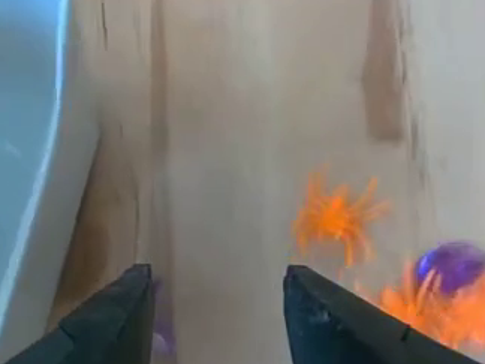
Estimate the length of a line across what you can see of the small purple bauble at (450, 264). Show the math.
Physical size: about 1.5 cm
Edges: (439, 246), (463, 285)
Size in the image = sqrt((463 - 439)^2 + (285 - 246)^2) = 46 px
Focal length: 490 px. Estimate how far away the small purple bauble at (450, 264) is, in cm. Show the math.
Distance from the camera = focal length * physical size / size in the image = 490 * 1.5 / 46 = 16.0 cm
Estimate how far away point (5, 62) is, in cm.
16.6
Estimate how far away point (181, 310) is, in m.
0.157
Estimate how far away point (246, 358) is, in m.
0.154
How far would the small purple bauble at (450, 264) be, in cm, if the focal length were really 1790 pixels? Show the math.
Distance from the camera = focal length * physical size / size in the image = 1790 * 1.5 / 46 = 58.4 cm
